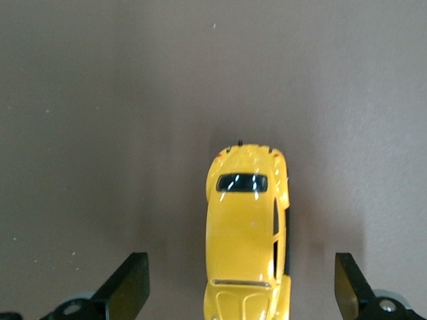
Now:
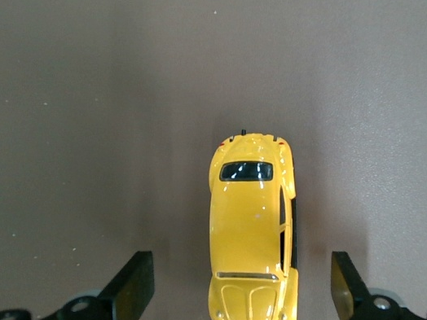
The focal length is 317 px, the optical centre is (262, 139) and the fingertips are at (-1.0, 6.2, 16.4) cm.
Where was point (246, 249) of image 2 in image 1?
[240, 258]
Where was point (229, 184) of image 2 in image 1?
[225, 194]
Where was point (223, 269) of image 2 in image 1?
[218, 276]
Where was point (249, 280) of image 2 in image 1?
[243, 287]
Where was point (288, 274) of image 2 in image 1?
[280, 281]
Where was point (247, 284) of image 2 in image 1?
[241, 291]
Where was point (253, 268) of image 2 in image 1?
[247, 276]
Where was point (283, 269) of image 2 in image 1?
[276, 276]
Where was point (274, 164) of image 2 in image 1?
[268, 175]
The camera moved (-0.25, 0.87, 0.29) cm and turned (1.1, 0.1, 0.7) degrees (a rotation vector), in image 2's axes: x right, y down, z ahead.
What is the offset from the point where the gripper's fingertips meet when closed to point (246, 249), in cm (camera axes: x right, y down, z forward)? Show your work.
Match in image 1: (240, 258)
Lens distortion: small
Corrected for the turn = (240, 258) rotated by (-1.1, -0.1, -0.7) degrees = (241, 265)
Disparity in y = 265 − 249 = 16 px
Pixels from centre = 265 − 139 = 126 px
Depth = (focal length × move down − pixels from centre × move ahead) ÷ disparity = (317 × 0.87 − 126 × 0.29) ÷ 16 = (275.79 − 36.54) ÷ 16 = 239.25 ÷ 16 = 15.0 cm
Right of the camera = (x − centre x) × depth ÷ focal length = (246 − 262) × 15.0 ÷ 317 = -0.8 cm
Down from the camera = (y − centre y) × depth ÷ focal length = (249 − 139) × 15.0 ÷ 317 = 5.2 cm
From the fingertips = (right, down, depth) − fingertips = (-0.8, 5.2, 15.0) − (-1.0, 6.2, 16.4) = (0.2, -1.0, -1.4) cm
If I closed now, would that point be between the fingertips? maybe
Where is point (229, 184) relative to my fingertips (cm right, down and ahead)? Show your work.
Match in image 1: (225, 194)
Lens distortion: small
Corrected for the turn = (225, 194) rotated by (-1.1, -0.1, -0.7) degrees = (225, 201)
Disparity in y = 201 − 184 = 17 px
Pixels from centre = 201 − 139 = 62 px
Depth = (focal length × move down − pixels from centre × move ahead) ÷ disparity = (317 × 0.87 − 62 × 0.29) ÷ 17 = (275.79 − 17.98) ÷ 17 = 257.81 ÷ 17 = 15.2 cm
Right of the camera = (x − centre x) × depth ÷ focal length = (229 − 262) × 15.2 ÷ 317 = -1.6 cm
Down from the camera = (y − centre y) × depth ÷ focal length = (184 − 139) × 15.2 ÷ 317 = 2.2 cm
From the fingertips = (right, down, depth) − fingertips = (-1.6, 2.2, 15.2) − (-1.0, 6.2, 16.4) = (-0.6, -4.0, -1.2) cm
If I closed now, would that point be between the fingertips? no
